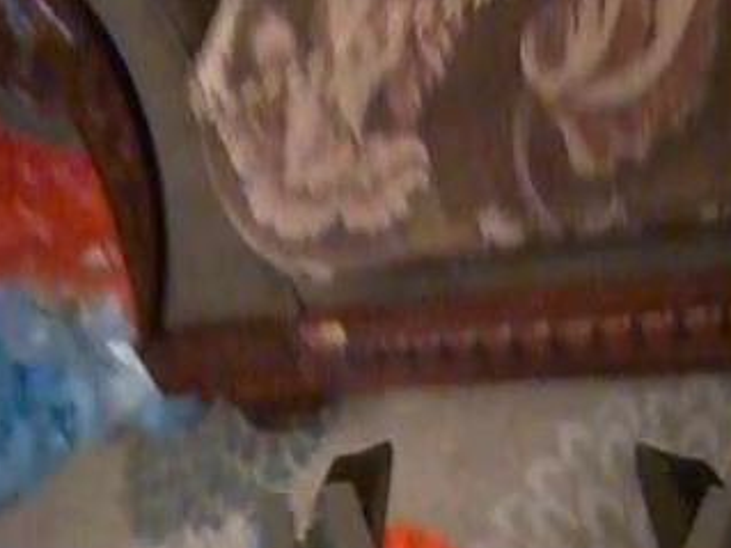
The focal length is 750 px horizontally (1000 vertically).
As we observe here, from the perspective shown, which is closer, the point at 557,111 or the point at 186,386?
the point at 557,111

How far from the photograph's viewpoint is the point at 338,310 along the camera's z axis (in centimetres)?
82.2

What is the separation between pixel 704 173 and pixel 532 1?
0.14 meters

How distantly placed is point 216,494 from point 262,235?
1.362ft

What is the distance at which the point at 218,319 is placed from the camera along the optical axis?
0.91 meters

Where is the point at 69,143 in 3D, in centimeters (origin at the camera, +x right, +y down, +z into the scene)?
(-30.8, -10.5, 82.9)

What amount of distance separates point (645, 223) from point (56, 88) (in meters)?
0.59

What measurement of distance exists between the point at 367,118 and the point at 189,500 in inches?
23.32

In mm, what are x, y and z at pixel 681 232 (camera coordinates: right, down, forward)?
(271, -26, 607)

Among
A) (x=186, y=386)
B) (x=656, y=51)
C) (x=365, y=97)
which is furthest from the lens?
(x=186, y=386)

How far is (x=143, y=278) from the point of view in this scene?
90.7 cm

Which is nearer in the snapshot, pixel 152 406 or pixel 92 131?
pixel 92 131

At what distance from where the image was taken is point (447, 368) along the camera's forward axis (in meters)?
0.80

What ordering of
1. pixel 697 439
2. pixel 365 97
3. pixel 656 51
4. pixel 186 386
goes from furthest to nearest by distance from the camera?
pixel 186 386
pixel 697 439
pixel 365 97
pixel 656 51

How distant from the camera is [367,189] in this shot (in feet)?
1.97

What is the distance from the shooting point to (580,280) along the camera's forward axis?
67.7cm

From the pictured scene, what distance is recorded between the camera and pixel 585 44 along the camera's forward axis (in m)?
0.47

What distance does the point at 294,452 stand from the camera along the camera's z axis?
38.76 inches

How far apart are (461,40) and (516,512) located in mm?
412

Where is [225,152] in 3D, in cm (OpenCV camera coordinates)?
(-11.8, -8.0, 66.1)

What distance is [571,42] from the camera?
47.8 cm

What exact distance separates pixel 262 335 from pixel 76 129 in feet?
0.84
